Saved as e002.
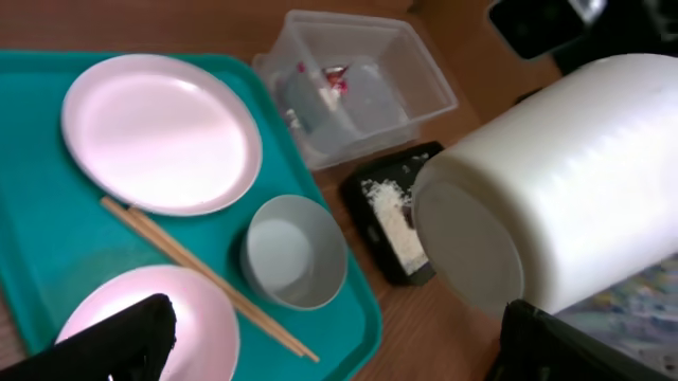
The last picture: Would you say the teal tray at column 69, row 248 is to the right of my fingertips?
No.

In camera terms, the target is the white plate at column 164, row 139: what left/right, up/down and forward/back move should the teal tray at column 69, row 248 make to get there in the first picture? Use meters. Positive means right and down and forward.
(+0.036, -0.100, +0.079)

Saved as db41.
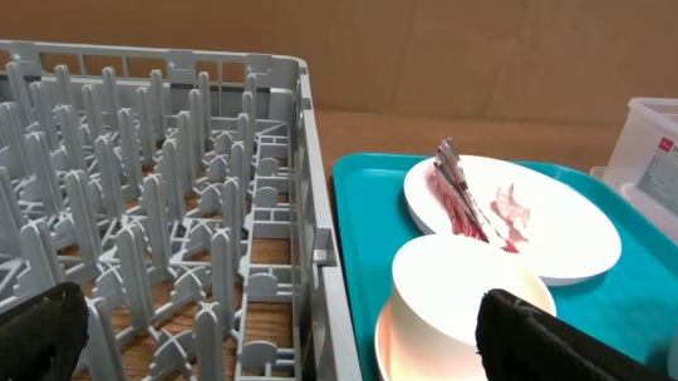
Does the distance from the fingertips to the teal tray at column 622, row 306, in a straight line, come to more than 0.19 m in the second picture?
Yes.

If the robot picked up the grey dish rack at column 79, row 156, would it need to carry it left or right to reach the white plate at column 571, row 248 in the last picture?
right

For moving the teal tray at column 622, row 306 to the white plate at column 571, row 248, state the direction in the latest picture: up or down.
up

